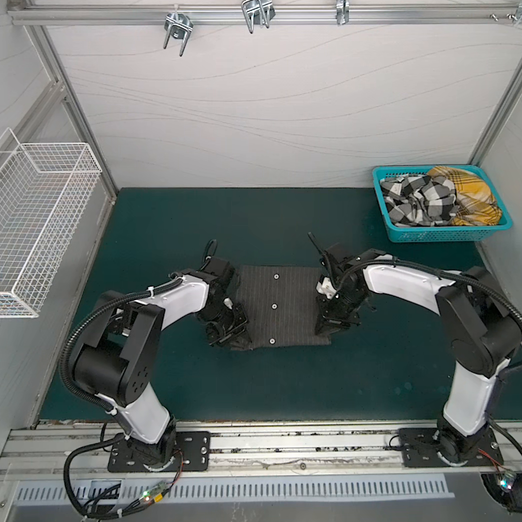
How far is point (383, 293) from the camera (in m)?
0.677
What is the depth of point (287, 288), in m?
0.963
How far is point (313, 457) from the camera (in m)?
0.744
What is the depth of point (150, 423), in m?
0.608
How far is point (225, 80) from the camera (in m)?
0.977
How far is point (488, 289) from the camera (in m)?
0.529
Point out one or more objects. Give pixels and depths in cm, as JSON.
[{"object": "black white checkered shirt", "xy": [412, 199], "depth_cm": 112.0}, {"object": "white slotted vent strip", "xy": [48, 493], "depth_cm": 70.7}, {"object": "teal plastic laundry basket", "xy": [465, 234], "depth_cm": 105.9}, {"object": "yellow plaid shirt", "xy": [477, 206], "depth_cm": 105.5}, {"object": "aluminium base rail", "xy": [25, 451], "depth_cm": 76.3}]
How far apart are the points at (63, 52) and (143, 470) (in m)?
0.972
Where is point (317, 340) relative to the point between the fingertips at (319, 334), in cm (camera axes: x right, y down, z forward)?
-1.0, 0.7, -2.8
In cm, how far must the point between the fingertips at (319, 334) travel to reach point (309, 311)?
6.1
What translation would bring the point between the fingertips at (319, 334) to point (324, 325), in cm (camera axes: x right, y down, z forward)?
0.0, -4.4, -8.2
